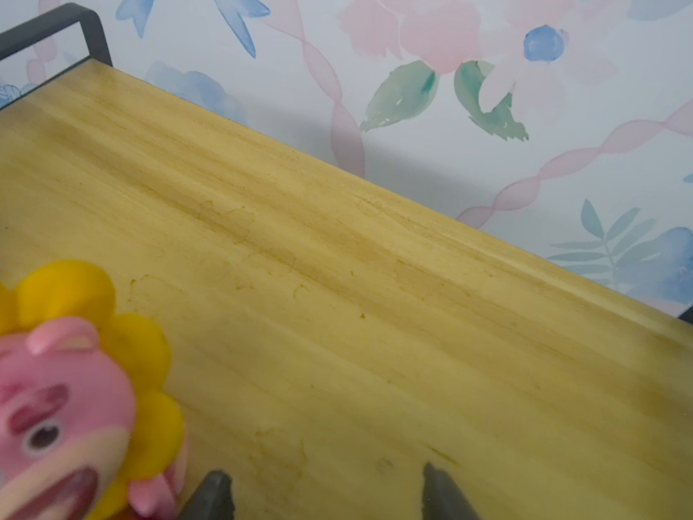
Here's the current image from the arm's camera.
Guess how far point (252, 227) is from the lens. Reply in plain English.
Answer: Around 16.1 cm.
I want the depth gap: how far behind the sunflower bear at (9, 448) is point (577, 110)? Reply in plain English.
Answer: Point (577, 110) sits 30.9 cm further back.
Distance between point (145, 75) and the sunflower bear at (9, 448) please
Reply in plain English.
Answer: Close to 50.1 cm.
